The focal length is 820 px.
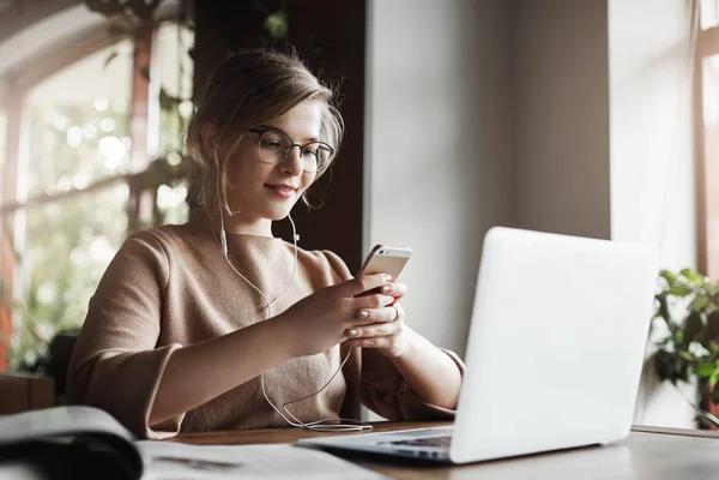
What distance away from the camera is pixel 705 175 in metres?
2.55

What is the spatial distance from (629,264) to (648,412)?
5.53 ft

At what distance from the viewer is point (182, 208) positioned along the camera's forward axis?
3037mm

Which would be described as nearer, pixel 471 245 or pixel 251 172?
pixel 251 172

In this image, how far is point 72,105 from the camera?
3367mm

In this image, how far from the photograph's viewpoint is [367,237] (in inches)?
96.8

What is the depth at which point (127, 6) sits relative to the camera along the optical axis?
3.13 metres

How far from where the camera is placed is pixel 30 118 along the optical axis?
3463mm

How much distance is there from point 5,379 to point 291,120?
6.25ft

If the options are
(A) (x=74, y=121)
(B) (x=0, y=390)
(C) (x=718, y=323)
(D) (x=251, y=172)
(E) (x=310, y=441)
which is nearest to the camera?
(E) (x=310, y=441)

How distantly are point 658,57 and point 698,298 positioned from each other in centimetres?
76

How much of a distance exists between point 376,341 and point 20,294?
2.66 metres

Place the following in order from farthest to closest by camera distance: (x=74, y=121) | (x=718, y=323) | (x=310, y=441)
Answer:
1. (x=74, y=121)
2. (x=718, y=323)
3. (x=310, y=441)

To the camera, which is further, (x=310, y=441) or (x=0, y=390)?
(x=0, y=390)

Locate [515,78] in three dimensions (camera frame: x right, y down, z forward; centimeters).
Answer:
(53, -55, 278)

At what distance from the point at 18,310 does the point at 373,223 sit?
176 cm

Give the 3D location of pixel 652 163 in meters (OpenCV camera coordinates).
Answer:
(0.89, -0.23, 2.48)

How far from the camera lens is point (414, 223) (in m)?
2.54

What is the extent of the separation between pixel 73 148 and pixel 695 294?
7.86ft

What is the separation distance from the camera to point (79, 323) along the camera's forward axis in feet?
10.8

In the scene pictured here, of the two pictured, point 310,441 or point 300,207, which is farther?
point 300,207

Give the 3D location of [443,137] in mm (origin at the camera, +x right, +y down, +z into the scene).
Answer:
(270, -328, 2617)

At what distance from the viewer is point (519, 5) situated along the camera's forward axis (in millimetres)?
2791
